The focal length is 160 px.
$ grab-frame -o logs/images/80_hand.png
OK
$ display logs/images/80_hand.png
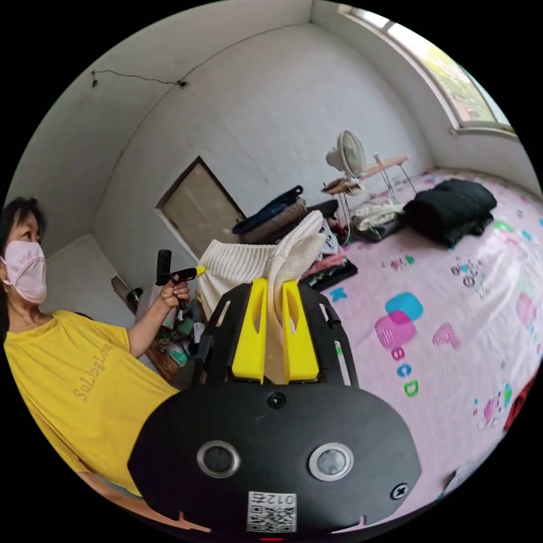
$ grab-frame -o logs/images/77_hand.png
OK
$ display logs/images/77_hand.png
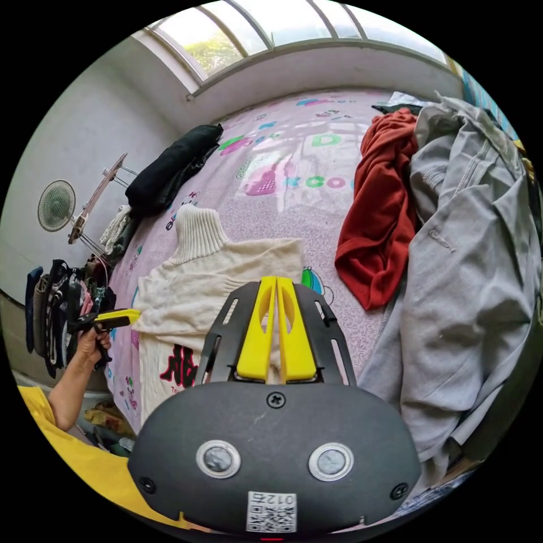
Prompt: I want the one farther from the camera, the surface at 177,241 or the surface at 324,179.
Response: the surface at 177,241

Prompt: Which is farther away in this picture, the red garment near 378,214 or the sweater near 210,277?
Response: the sweater

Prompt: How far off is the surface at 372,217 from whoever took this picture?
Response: 0.18 metres

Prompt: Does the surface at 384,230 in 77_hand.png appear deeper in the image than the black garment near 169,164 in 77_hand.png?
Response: no

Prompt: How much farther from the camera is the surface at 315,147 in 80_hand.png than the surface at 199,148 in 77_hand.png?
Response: 0.61 metres

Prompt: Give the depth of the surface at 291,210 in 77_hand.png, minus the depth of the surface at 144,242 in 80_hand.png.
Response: -1.64 metres

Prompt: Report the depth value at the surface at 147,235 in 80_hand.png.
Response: 1.85 metres

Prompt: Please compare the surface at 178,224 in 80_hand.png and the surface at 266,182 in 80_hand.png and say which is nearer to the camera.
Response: the surface at 266,182 in 80_hand.png

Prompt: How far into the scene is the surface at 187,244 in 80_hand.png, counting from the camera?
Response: 1.88 metres

